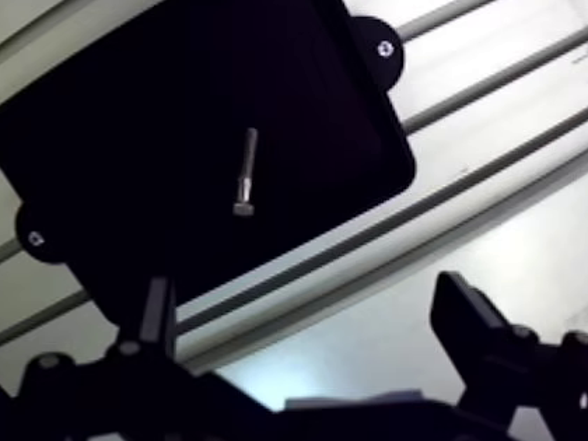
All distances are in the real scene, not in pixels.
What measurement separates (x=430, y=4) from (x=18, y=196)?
0.826 feet

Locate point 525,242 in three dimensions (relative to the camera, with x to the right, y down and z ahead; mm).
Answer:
(155, 14, 334)

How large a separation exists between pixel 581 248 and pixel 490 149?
0.107 m

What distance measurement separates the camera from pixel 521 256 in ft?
1.107

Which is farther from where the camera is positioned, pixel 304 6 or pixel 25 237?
pixel 25 237

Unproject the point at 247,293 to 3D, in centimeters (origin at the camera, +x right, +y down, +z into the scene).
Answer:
(-2.9, 4.5, 33.0)

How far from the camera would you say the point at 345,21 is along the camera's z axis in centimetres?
26.0

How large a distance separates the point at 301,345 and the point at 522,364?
22.7 centimetres

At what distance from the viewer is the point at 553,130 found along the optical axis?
32.4 centimetres

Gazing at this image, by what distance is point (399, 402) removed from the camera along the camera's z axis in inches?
4.35

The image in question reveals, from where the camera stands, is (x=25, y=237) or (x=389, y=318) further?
(x=389, y=318)

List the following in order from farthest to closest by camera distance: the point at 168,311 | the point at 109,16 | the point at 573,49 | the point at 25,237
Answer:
the point at 573,49
the point at 25,237
the point at 109,16
the point at 168,311

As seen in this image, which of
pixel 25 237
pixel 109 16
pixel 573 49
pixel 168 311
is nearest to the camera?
pixel 168 311

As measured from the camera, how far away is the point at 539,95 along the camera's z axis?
0.311 meters

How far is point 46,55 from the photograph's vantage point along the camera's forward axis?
25.6cm

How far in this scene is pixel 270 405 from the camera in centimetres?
35.0

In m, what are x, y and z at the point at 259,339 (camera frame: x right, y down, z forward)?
(-0.021, 0.075, 0.334)

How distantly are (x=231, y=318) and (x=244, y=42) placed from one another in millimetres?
169

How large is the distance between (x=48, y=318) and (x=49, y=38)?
0.586 ft

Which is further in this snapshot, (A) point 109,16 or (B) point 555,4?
(B) point 555,4

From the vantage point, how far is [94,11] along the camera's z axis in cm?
25.2

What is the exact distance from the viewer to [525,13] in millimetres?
289

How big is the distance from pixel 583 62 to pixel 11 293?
399mm
